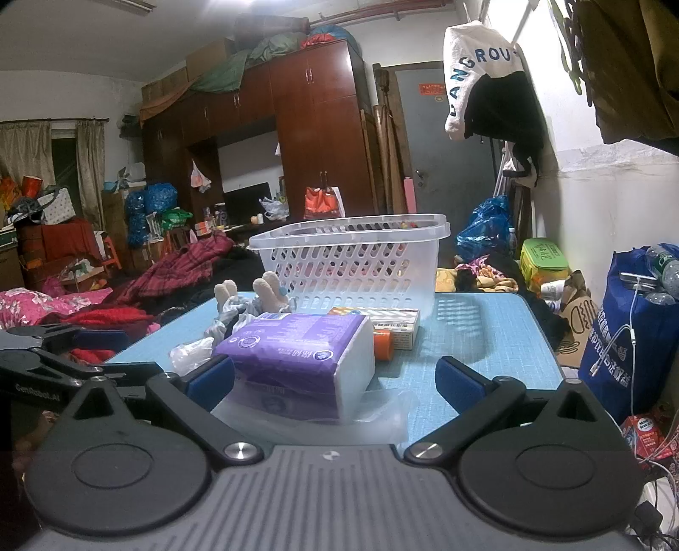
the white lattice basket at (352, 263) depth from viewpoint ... 16.2 inches
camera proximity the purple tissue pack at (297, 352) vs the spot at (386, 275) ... the purple tissue pack at (297, 352)
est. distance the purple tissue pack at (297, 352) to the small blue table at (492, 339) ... 9.9 inches
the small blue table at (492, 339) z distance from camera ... 13.7 inches
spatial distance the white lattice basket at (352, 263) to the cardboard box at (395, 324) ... 3.8 inches
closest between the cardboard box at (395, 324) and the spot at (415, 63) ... the cardboard box at (395, 324)
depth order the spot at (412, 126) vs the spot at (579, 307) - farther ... the spot at (412, 126)
